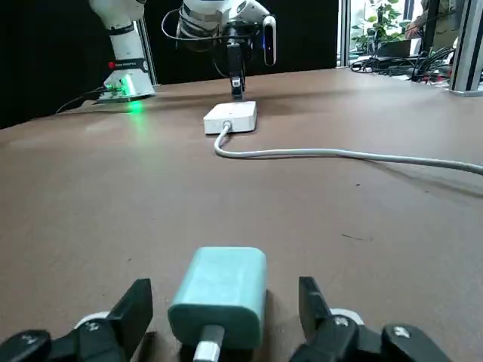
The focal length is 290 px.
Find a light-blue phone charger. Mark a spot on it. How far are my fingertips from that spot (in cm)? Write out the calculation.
Where the fingertips would meet: pixel (226, 284), depth ≈ 15.6 cm
Light-blue phone charger: pixel (216, 307), depth ≈ 12.5 cm
Ahead = object depth - fingertip depth = 12.5 - 15.6 = -3.1 cm
Right of the fingertips ≈ -0.2 cm
Down from the fingertips ≈ -0.1 cm
Straight-line distance = √(ahead² + right² + down²) = √((-3.1)² + (-0.2)² + (-0.1)²) = 3.1 cm
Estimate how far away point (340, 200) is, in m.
0.253
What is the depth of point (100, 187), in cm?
33.5
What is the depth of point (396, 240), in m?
0.196
